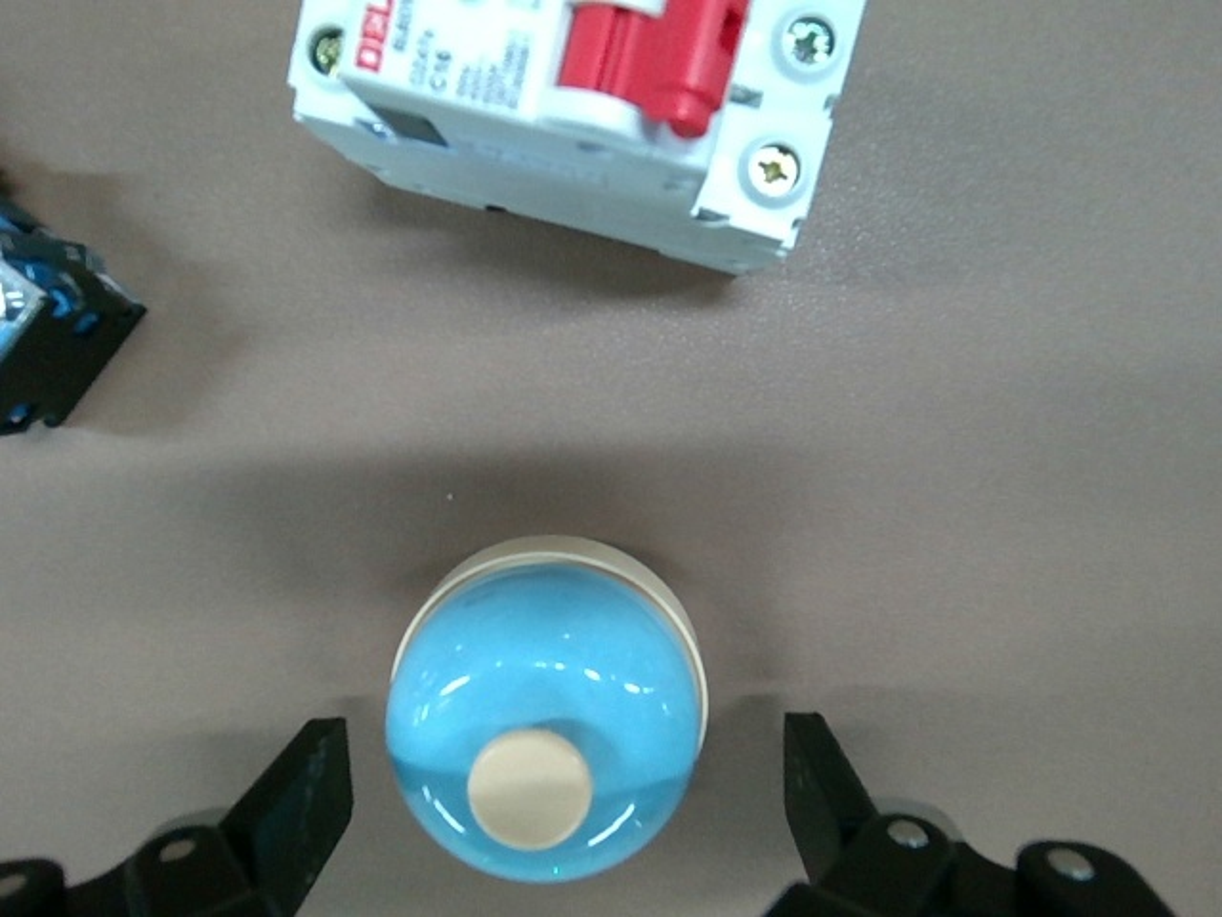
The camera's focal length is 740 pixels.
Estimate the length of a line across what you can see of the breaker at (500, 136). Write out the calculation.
True span ≈ 7.7 cm
Opposite edges: (317, 136), (827, 136)
Apparent span = 827 - 317 = 510 px
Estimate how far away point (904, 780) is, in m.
0.16
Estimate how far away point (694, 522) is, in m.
0.15
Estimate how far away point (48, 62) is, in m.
0.14
